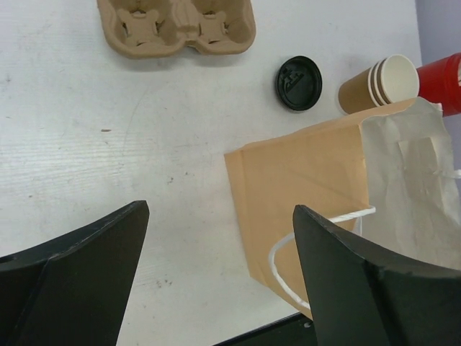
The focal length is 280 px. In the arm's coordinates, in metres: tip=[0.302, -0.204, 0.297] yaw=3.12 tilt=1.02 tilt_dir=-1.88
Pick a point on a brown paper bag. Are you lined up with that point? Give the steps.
Brown paper bag: pixel (312, 167)
Spot straight below the gripper: (145, 200)
Gap right in the picture ≈ 0.120 m
Gap up in the picture ≈ 0.035 m
Picture right, in the arm's axes = (cos(yaw), sin(yaw)) = (cos(3.12), sin(3.12)) = (-1.000, 0.022)
Picture up, in the arm's axes = (-sin(yaw), cos(yaw)) = (-0.022, -1.000)
Move = gap right × picture right + gap up × picture up = 0.120 × (-1.000, 0.022) + 0.035 × (-0.022, -1.000) = (-0.121, -0.032) m
Goal = tip + move = (0.302, -0.204) + (-0.121, -0.032) = (0.181, -0.236) m
Distance to move = √((-0.121)² + (-0.032)²) = 0.125 m
Lined up (within 0.02 m)? 0.125 ≥ 0.02, so no
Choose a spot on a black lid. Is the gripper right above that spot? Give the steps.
Black lid: pixel (298, 82)
Spot straight below the gripper: (145, 200)
Gap right in the picture ≈ 0.253 m
Gap up in the picture ≈ 0.210 m
Picture right, in the arm's axes = (cos(yaw), sin(yaw)) = (cos(3.12), sin(3.12)) = (-1.000, 0.022)
Picture up, in the arm's axes = (-sin(yaw), cos(yaw)) = (-0.022, -1.000)
Move = gap right × picture right + gap up × picture up = 0.253 × (-1.000, 0.022) + 0.210 × (-0.022, -1.000) = (-0.258, -0.204) m
Goal = tip + move = (0.302, -0.204) + (-0.258, -0.204) = (0.044, -0.408) m
Distance to move = √((-0.258)² + (-0.204)²) = 0.329 m
Lined up (within 0.02 m)? 0.329 ≥ 0.02, so no
